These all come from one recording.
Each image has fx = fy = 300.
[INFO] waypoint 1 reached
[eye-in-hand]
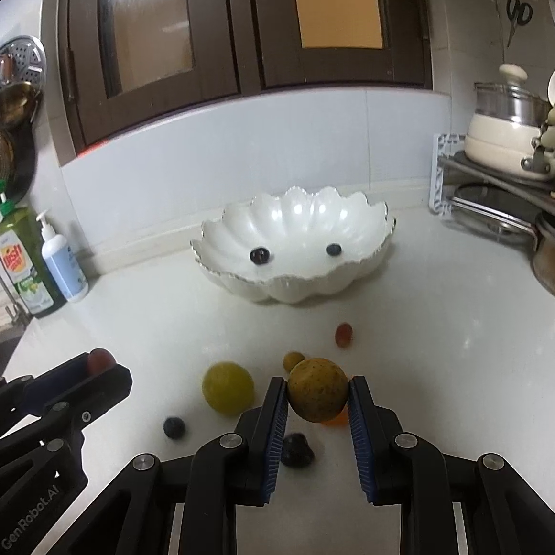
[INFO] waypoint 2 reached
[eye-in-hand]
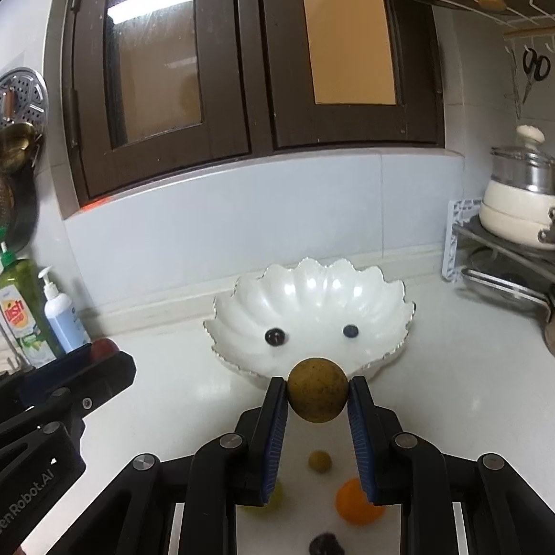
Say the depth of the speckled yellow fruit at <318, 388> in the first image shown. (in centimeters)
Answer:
Its depth is about 11cm.
